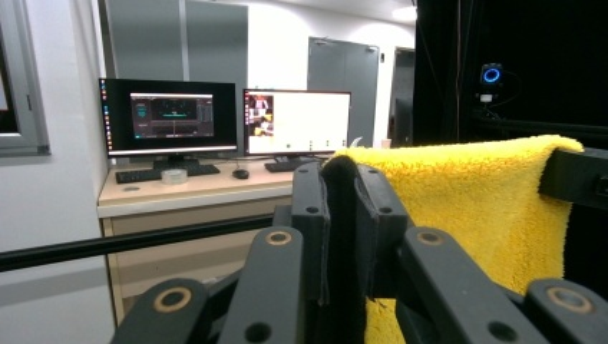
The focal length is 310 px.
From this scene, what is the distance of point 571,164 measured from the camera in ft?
0.471

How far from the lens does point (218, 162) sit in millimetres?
1653

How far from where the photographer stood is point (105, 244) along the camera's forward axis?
2.751 ft

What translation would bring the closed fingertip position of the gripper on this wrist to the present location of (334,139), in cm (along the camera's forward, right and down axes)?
(173.5, 17.0, -20.0)

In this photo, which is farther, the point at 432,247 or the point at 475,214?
the point at 475,214

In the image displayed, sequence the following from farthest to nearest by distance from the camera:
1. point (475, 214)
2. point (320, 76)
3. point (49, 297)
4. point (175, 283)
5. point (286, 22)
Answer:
point (320, 76), point (286, 22), point (49, 297), point (475, 214), point (175, 283)

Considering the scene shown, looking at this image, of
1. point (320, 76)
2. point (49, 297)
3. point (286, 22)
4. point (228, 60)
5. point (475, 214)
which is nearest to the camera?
point (475, 214)

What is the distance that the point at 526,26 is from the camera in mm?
1165

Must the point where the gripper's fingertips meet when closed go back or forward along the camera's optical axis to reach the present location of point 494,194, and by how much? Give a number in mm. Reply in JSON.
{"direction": "forward", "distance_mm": 37}

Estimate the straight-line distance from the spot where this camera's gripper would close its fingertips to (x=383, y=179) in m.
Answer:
0.024

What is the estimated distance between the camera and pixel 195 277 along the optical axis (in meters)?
1.339

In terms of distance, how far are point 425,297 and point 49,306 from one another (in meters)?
1.441

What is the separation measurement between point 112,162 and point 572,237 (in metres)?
1.939

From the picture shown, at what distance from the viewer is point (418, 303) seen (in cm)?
7.0

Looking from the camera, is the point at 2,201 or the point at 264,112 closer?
the point at 2,201

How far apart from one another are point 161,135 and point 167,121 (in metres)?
0.075

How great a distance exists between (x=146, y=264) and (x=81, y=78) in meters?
0.722

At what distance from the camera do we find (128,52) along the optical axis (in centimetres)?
155.8

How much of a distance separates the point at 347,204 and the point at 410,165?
3.7 centimetres

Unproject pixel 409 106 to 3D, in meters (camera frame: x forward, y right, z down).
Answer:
(2.477, 0.836, -0.523)

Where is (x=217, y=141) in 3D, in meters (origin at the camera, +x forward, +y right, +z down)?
(1.624, -0.455, -0.162)

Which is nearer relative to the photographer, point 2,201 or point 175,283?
point 175,283

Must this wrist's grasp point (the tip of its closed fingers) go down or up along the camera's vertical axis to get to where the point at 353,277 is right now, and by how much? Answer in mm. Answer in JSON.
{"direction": "down", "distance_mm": 27}

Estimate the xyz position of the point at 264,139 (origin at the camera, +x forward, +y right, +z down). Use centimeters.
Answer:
(169.5, -21.7, -17.7)

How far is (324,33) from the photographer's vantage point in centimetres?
445.3

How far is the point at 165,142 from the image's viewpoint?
151.9 cm

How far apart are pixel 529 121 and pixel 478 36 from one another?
1.273 feet
